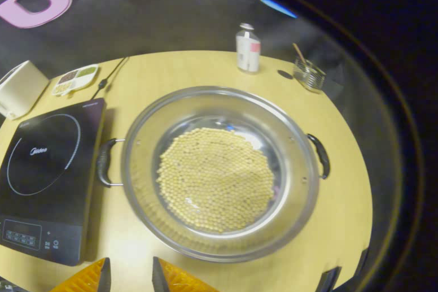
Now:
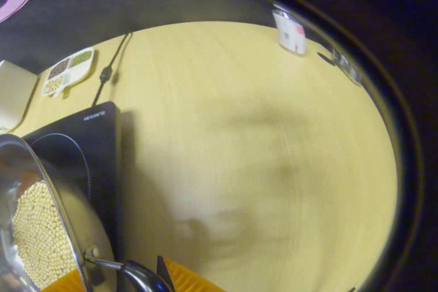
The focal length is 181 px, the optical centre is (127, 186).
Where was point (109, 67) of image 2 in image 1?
[106, 79]
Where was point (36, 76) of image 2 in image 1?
[48, 80]
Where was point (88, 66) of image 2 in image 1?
[91, 78]
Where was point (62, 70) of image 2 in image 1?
[70, 78]
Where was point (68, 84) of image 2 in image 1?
[73, 88]
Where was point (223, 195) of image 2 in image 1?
[167, 154]
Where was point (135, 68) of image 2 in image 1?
[124, 82]
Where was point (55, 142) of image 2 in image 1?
[57, 121]
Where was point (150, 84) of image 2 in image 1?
[131, 93]
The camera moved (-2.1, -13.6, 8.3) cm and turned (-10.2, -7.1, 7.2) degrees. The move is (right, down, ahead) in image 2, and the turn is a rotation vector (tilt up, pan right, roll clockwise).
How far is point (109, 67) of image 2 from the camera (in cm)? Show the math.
In image 1: (106, 79)
Lens distortion: too large to triangulate
Depth: about 27.4 cm
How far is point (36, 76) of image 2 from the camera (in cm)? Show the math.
In image 1: (48, 80)
Lens distortion: too large to triangulate
Depth: about 44.0 cm
